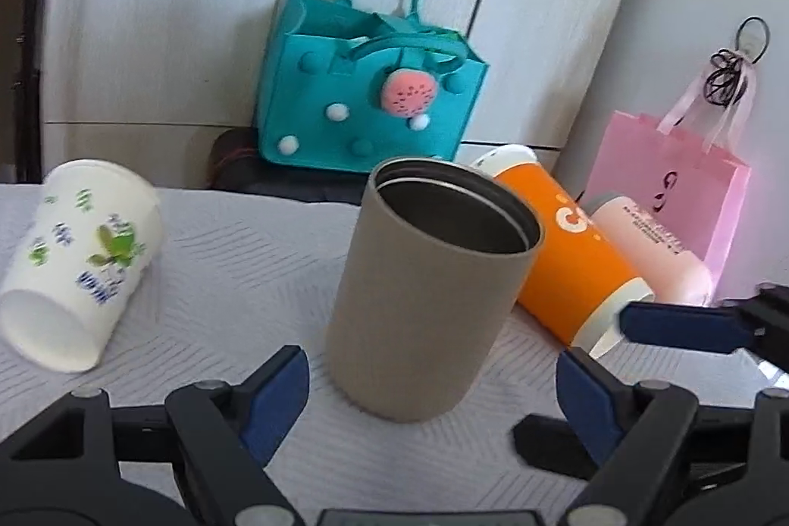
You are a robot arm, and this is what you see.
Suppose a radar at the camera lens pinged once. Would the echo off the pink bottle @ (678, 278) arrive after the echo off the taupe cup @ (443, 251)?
yes
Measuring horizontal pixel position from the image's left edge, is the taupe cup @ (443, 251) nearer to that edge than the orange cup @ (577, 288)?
yes
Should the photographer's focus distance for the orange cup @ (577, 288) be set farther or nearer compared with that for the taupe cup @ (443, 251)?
farther
